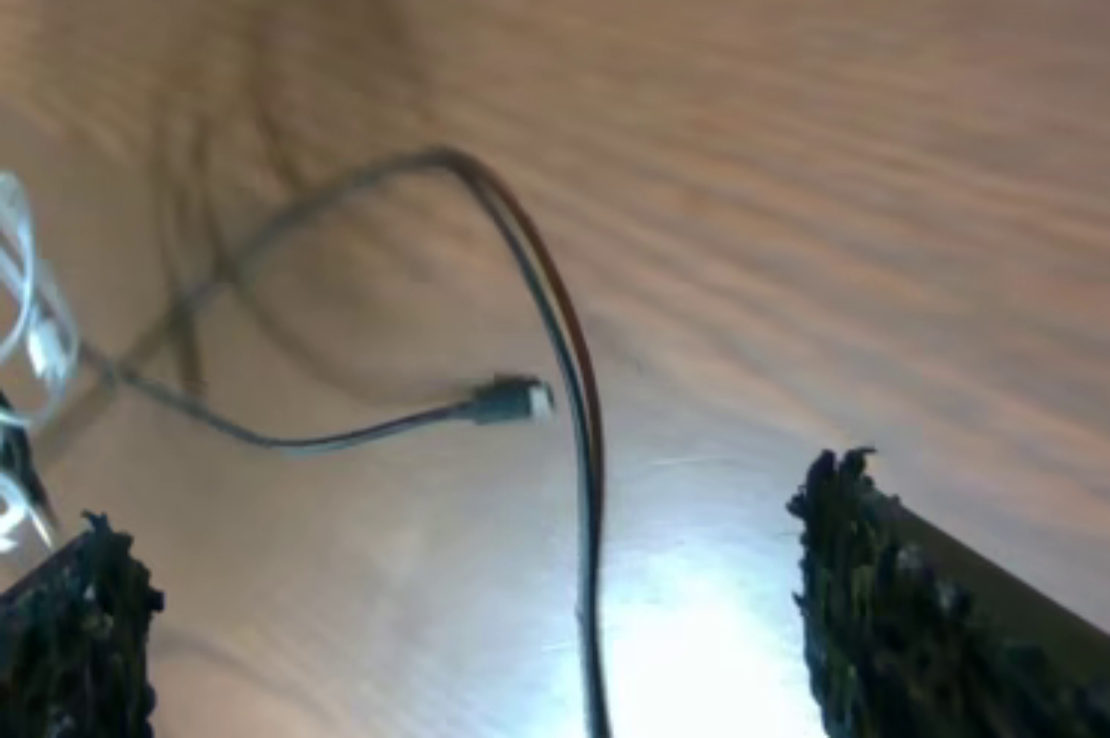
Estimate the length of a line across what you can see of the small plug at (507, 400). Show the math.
Physical size ≈ 3.2 cm
Endpoints: (468, 400), (552, 400)
Size in the image = 552 − 468 = 84 px
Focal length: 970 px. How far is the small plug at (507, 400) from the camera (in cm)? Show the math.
Depth = focal length × physical size ÷ size in the image = 970 × 3.2 ÷ 84 = 37.0 cm
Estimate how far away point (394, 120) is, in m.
0.380
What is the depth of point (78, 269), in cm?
48.3
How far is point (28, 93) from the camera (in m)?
0.516
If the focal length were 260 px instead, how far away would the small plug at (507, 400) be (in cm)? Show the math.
Depth = focal length × physical size ÷ size in the image = 260 × 3.2 ÷ 84 = 9.9 cm
